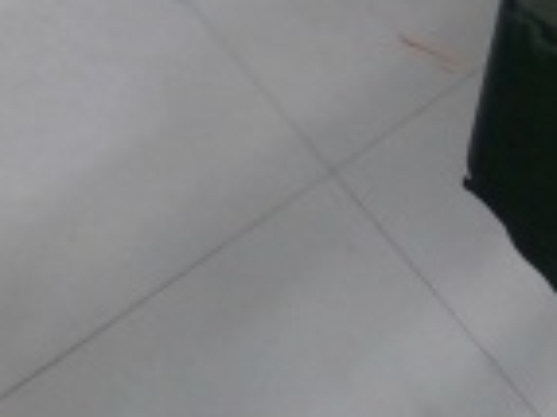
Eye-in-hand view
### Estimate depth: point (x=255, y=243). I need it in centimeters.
It's roughly 16.0 cm from the lens.

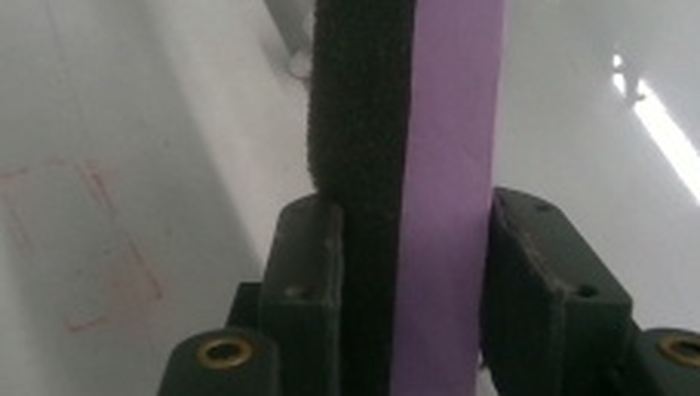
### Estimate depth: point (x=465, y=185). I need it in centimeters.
It's roughly 8.9 cm from the lens.

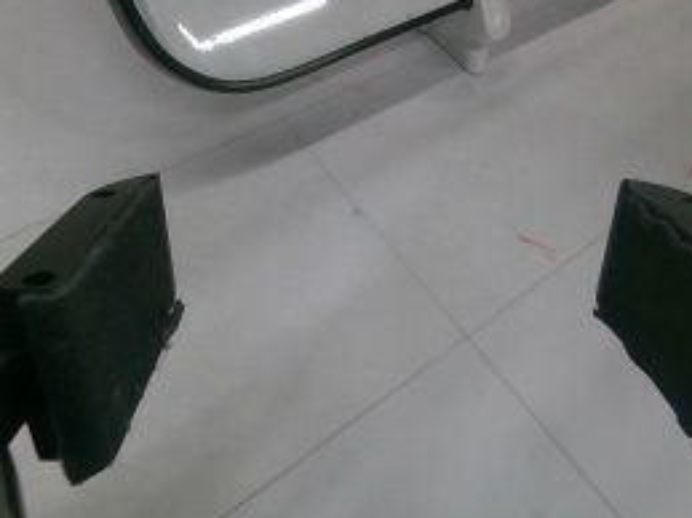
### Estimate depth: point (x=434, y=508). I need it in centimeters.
It's roughly 13.6 cm from the lens.

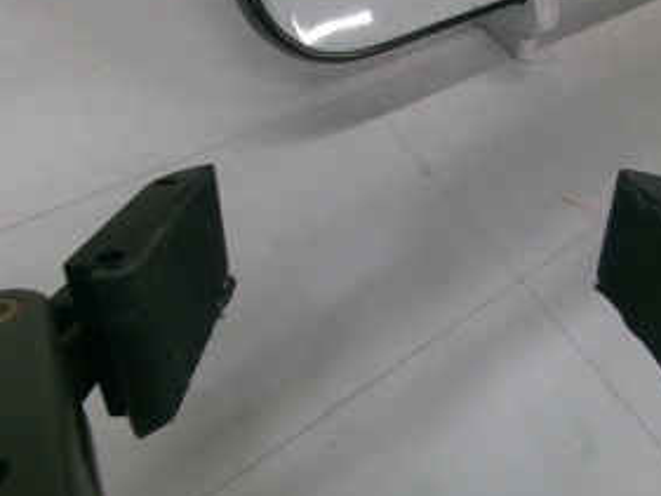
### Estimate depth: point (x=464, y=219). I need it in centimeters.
It's roughly 16.9 cm from the lens.

